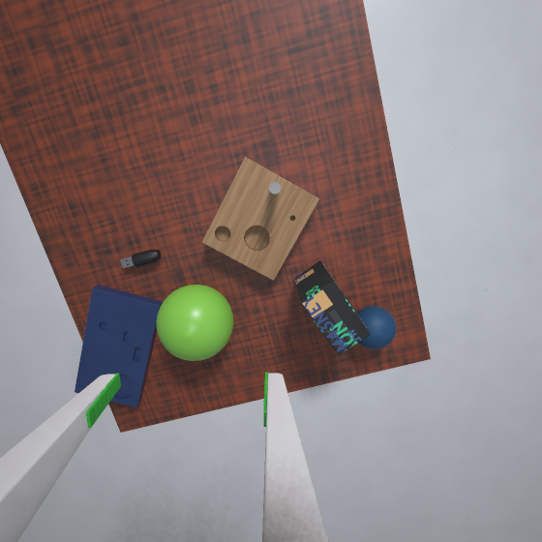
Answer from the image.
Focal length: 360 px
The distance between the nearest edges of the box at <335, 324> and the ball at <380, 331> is 0.2 inches.
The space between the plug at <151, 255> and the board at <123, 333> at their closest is 1.0 inches.
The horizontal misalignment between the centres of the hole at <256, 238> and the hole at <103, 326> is 6.7 inches.
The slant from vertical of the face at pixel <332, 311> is 90°.
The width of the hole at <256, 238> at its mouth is 0.9 inches.
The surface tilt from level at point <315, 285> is 90°.
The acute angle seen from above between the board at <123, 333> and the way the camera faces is 13°.
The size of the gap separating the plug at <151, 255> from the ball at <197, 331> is 1.4 inches.
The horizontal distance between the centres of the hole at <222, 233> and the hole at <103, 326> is 5.8 inches.
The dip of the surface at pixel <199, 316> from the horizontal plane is 35°.
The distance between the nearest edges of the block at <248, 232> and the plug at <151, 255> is 1.8 inches.
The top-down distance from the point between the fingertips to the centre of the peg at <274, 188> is 3.0 inches.
